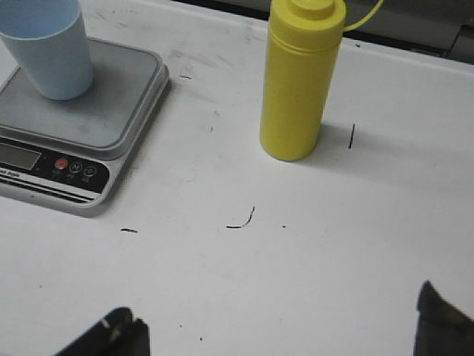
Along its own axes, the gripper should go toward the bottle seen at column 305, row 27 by 2.2cm to the right and 8.0cm up.
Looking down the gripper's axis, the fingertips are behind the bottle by 28.0cm.
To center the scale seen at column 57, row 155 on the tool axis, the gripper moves 21.2cm to the left and 3.5cm down.
